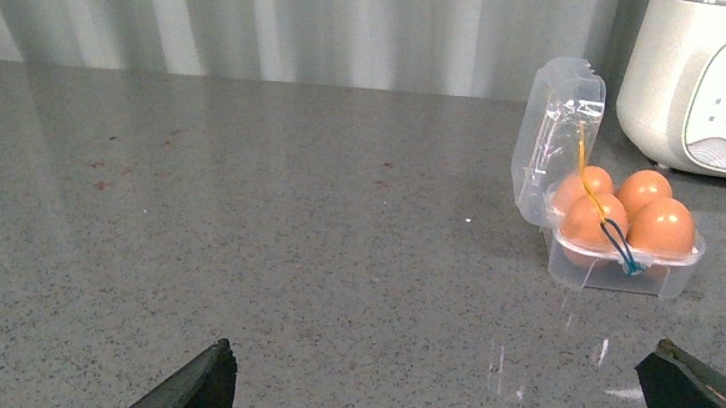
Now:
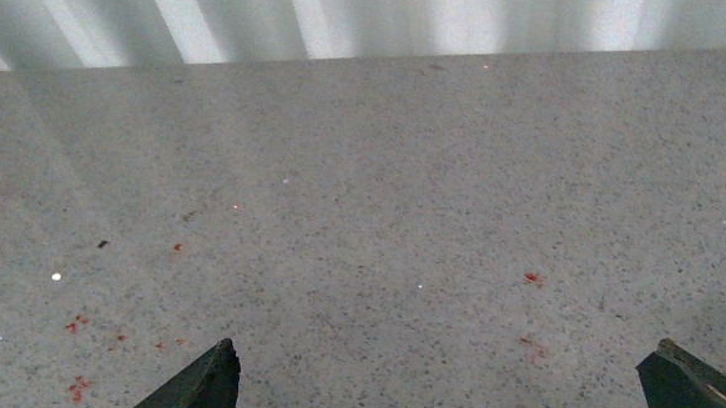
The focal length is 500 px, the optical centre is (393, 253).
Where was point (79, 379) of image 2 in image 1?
[101, 183]
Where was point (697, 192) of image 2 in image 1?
[486, 146]
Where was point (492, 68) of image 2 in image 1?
[384, 99]
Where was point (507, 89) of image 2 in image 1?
[391, 104]
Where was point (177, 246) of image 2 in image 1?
[166, 142]
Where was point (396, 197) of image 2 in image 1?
[312, 135]
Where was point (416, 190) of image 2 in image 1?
[325, 134]
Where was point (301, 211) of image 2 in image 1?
[251, 136]
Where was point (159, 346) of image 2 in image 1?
[155, 174]
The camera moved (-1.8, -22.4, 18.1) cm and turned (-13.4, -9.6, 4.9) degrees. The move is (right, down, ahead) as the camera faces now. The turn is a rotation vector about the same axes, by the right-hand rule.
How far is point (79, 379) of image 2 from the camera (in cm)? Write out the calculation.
In image 1: (101, 183)
Lens distortion: small
With the camera's turn undone = (101, 183) rotated by (13.4, 9.6, -4.9) degrees = (183, 90)
Parallax in y = 90 - 379 = -289 px
Pixels from centre = 90 - 253 = -163 px
Depth = (focal length * move down - pixels from centre * move ahead) / parallax = (500 * (-22.4) - (-163) * 18.1) / (-289) = (-11200 - (-2950.3)) / (-289) = -8249.7 / (-289) = 28.5 cm
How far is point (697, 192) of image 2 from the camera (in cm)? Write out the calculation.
In image 1: (486, 146)
Lens distortion: small
With the camera's turn undone = (486, 146) rotated by (13.4, 9.6, -4.9) degrees = (573, -7)
Parallax in y = -7 - 192 = -199 px
Pixels from centre = -7 - 253 = -260 px
Depth = (focal length * move down - pixels from centre * move ahead) / parallax = (500 * (-22.4) - (-260) * 18.1) / (-199) = (-11200 - (-4706)) / (-199) = -6494 / (-199) = 32.6 cm
